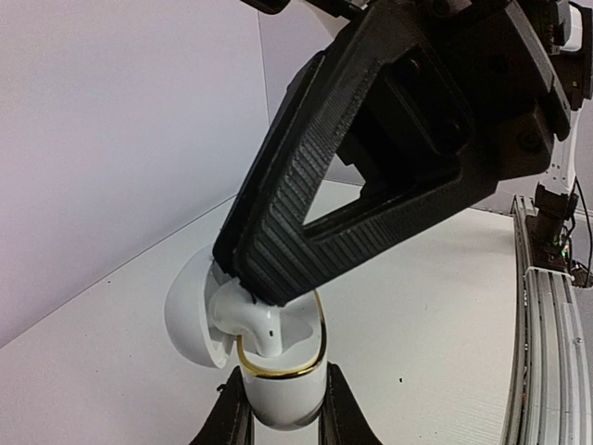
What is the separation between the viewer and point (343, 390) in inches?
2.91

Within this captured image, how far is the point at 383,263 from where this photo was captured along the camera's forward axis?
1.774ft

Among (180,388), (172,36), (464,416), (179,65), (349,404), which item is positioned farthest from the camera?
(179,65)

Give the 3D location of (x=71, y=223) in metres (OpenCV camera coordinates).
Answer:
(-0.414, 0.014, 0.508)

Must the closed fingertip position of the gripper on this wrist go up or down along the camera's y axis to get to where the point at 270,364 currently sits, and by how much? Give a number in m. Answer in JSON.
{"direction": "up", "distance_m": 0.020}

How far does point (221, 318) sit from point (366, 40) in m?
0.07

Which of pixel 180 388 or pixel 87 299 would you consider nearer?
pixel 180 388

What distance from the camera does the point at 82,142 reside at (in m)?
0.49

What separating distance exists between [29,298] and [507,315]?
830 mm

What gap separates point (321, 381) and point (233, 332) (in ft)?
0.08

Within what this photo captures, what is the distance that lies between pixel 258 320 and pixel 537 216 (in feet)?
2.19

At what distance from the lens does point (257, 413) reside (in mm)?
66

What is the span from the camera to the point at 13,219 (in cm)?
40.4

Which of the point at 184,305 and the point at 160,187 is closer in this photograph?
the point at 184,305

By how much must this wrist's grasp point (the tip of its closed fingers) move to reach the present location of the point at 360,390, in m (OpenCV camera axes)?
(0.087, 0.153, 0.235)

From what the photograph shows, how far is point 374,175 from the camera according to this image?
0.343ft

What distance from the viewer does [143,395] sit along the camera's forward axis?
0.33 m

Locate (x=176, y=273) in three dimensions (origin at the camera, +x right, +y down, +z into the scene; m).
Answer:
(-0.211, 0.107, 0.568)

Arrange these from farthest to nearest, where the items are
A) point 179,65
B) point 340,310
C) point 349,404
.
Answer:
point 179,65
point 340,310
point 349,404

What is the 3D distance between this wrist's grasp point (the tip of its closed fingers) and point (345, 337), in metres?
0.34

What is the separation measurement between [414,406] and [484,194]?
1.061ft

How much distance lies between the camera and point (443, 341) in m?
0.37

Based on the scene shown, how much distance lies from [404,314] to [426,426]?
18.1 cm

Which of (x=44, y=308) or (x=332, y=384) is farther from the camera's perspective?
(x=44, y=308)

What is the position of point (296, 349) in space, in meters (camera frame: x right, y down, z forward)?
(0.002, 0.031, 0.069)

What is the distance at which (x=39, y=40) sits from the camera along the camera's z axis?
360 millimetres

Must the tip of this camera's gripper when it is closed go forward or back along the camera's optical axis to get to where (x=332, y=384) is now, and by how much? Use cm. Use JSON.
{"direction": "back", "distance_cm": 1.7}
